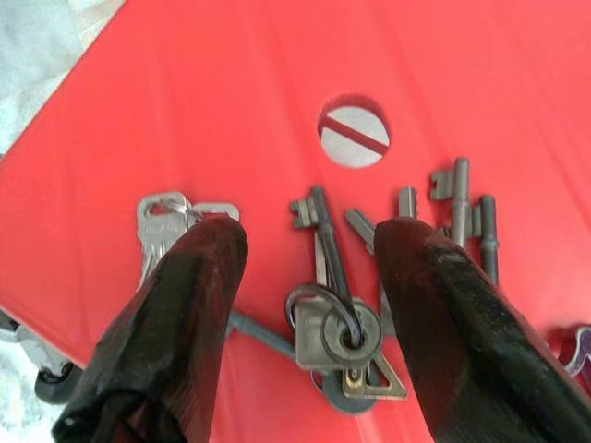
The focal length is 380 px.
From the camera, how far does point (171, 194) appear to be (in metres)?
0.15

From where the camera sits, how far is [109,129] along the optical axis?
0.17m

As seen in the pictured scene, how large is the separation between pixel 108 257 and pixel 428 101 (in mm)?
148

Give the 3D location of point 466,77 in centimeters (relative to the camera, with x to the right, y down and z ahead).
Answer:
(7.4, -6.0, 15.9)

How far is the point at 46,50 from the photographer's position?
78.7 cm

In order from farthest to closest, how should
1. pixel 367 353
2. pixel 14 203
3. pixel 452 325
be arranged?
pixel 14 203, pixel 367 353, pixel 452 325

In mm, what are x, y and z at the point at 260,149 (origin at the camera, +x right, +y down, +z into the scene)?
(-15, -28, 159)

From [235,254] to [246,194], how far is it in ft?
0.20

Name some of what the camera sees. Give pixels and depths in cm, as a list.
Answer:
- keys (338, 305): 11.7 cm

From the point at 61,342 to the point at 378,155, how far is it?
0.15 m

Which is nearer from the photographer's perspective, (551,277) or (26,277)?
(551,277)

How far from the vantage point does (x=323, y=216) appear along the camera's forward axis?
5.59 inches

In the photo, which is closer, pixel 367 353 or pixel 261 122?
pixel 367 353

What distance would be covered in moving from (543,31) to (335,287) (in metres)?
0.14

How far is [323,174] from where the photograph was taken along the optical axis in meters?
0.15

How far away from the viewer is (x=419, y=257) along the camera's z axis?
0.07 m

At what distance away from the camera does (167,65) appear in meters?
0.18

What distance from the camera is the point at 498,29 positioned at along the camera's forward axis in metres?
0.16
